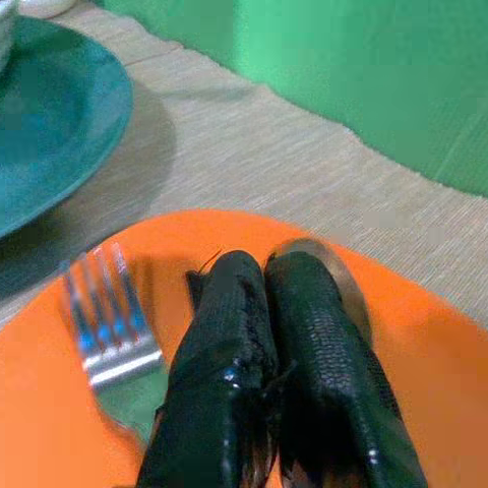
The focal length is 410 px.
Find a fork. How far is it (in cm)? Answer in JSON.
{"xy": [123, 363], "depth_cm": 13.7}
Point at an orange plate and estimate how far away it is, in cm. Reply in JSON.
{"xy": [19, 422], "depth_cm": 12.6}
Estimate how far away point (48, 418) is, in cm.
12.7
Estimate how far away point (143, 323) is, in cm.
14.6
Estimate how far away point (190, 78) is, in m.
0.28
